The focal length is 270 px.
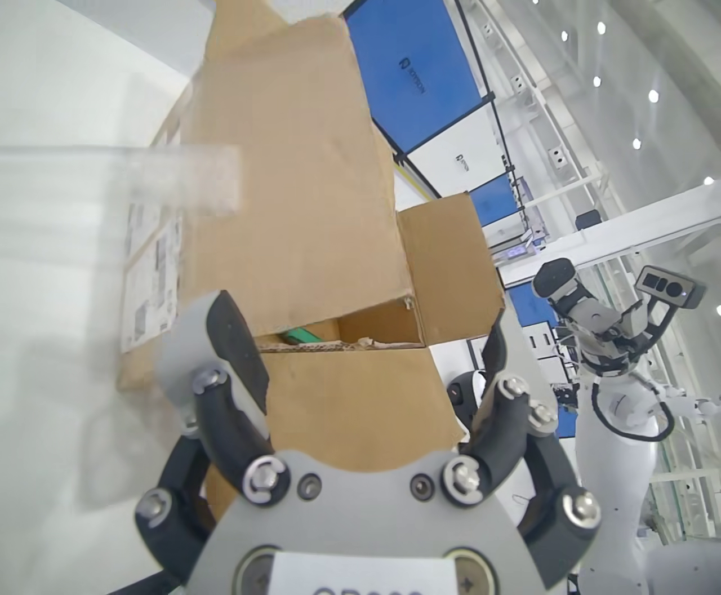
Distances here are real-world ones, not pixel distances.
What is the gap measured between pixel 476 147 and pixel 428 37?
1.344 metres

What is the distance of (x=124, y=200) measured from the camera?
0.868ft

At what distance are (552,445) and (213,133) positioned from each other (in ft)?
0.798

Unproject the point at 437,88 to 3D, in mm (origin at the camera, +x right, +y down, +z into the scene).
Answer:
(606, -1810, 2260)

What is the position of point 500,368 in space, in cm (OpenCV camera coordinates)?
(4.5, 2.4, 9.1)

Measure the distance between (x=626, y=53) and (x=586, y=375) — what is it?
611.8 cm

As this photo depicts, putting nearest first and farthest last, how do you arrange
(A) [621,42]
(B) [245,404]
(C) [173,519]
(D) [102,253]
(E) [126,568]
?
(C) [173,519] → (B) [245,404] → (E) [126,568] → (D) [102,253] → (A) [621,42]

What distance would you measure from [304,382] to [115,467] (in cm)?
17.5

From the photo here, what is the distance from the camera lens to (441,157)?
3048 millimetres

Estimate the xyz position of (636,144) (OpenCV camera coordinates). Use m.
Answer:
(4.560, -2.594, 4.144)

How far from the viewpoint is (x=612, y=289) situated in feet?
16.355

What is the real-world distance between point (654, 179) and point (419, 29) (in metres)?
4.901

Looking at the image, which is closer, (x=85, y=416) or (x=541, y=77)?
(x=85, y=416)

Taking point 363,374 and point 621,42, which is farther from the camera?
point 621,42

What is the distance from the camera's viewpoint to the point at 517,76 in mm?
4686

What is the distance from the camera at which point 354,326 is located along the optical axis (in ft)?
1.458

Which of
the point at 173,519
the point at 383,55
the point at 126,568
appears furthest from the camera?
the point at 383,55

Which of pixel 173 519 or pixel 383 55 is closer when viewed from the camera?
pixel 173 519

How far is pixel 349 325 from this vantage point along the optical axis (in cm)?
45.0

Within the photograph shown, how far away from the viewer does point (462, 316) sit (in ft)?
1.223

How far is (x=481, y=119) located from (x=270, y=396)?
3.268 m

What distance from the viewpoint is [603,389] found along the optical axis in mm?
364

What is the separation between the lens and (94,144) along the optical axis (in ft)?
0.836
